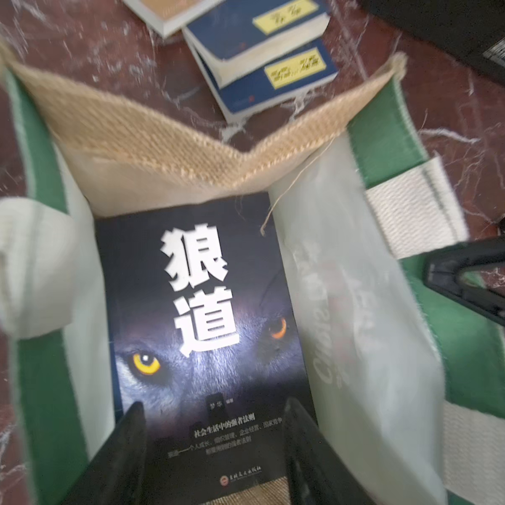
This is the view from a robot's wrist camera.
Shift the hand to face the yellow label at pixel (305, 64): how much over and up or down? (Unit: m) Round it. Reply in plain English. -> Adjust 0.13 m to the right and 0.13 m up.
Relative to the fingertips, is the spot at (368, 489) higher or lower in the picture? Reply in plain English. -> In the picture, the spot at (368, 489) appears lower than the fingertips.
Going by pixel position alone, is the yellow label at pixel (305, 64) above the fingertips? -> Yes.
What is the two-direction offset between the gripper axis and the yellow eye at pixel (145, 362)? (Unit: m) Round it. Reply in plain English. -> Aligning the claw with the yellow eye at pixel (145, 362) in gripper coordinates takes 0.05 m to the left and 0.08 m down.
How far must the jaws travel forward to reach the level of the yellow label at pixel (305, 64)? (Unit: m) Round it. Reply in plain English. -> Something like 0.40 m.
